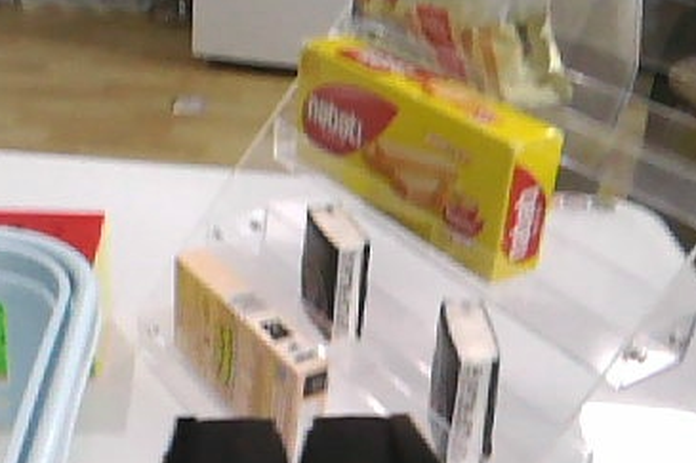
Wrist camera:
how wide the pale yellow box at pixel (441, 155) is? I need it in cm. A rough figure will do. 9 centimeters
